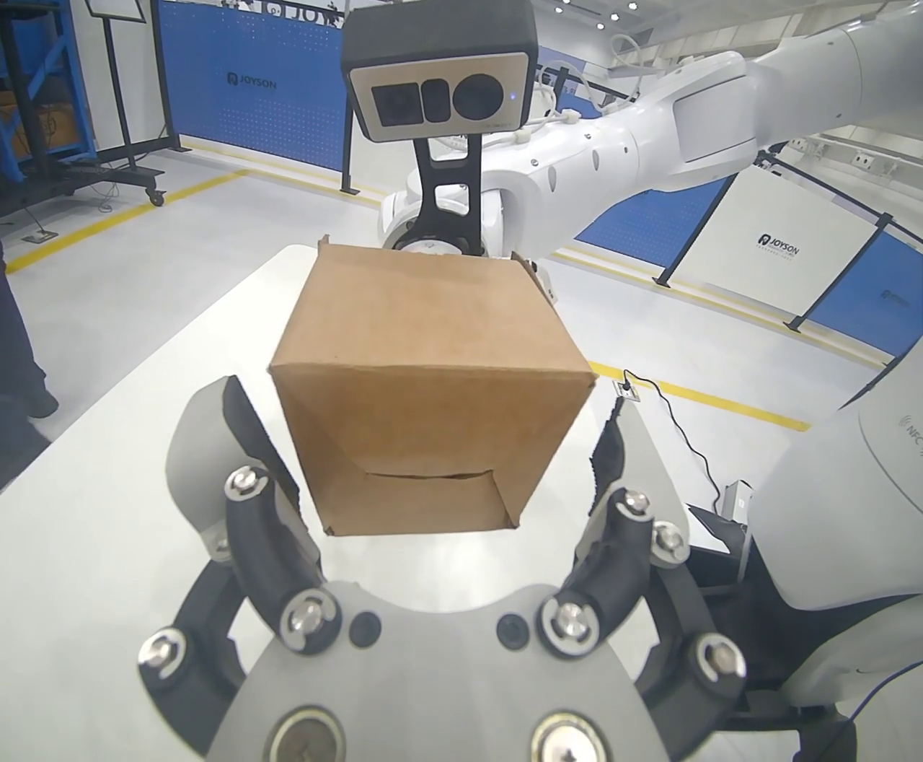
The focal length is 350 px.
Tell me the width of the cardboard at (430, 384) in the real world. In millimeters, please. A rough figure will do. Answer in JSON. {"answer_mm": 82}
Let me know the depth of the cardboard at (430, 384). In millimeters, please. A rough figure will do. Answer in JSON. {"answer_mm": 89}
